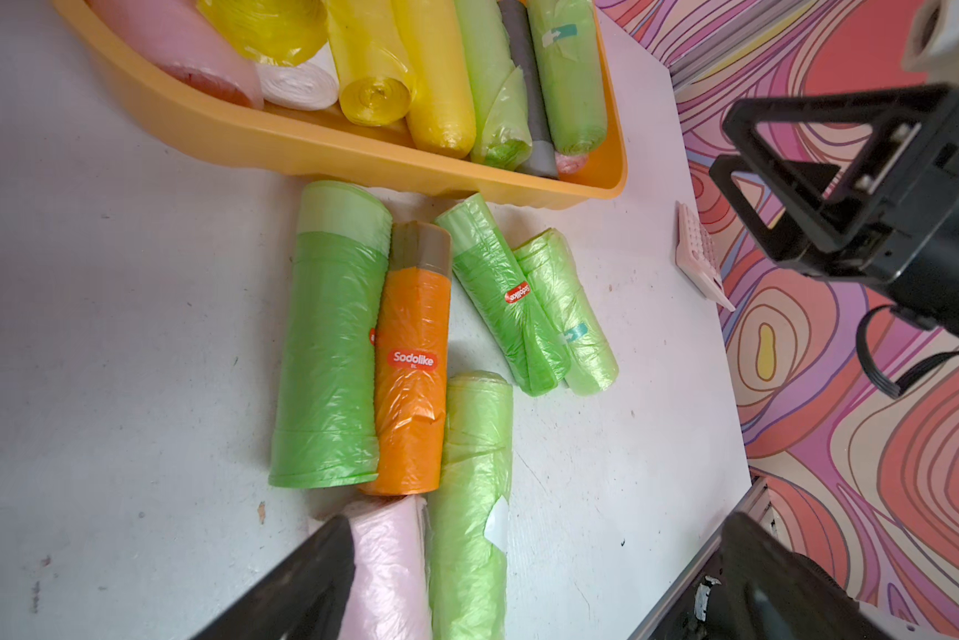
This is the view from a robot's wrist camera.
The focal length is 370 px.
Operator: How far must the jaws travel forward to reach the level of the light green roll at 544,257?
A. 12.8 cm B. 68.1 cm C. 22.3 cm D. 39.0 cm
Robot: C
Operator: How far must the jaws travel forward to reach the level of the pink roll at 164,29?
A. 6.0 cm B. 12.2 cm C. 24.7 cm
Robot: B
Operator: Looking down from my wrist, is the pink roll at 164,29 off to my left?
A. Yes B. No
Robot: A
